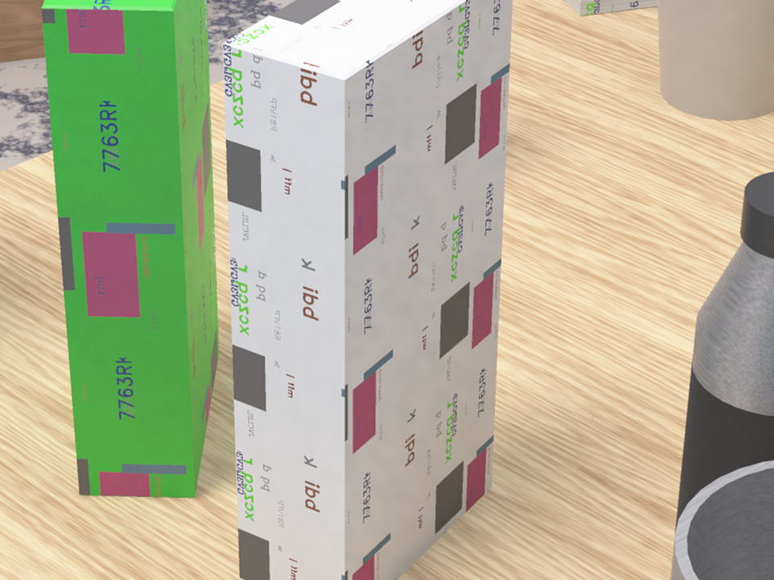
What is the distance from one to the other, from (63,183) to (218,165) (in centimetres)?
26.4

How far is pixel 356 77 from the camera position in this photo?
0.583 meters

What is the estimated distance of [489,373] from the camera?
0.710 m

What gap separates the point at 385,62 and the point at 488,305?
0.125 metres

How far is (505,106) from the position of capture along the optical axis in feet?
2.176

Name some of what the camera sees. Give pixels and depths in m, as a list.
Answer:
- box [135,237]: 0.680 m

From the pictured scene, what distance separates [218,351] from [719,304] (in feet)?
0.767

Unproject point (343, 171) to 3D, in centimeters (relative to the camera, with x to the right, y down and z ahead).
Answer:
(-1.2, -3.2, 59.2)

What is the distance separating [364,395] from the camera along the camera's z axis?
2.099 ft

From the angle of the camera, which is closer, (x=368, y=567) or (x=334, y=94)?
(x=334, y=94)

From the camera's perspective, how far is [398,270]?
635 mm

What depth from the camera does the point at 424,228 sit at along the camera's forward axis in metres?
0.641

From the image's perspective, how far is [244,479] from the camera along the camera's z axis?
2.196 feet

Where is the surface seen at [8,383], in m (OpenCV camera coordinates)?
(-0.135, 0.033, 0.790)

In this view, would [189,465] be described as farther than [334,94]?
Yes

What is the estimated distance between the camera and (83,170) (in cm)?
66.9

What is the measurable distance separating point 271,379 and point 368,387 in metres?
0.029
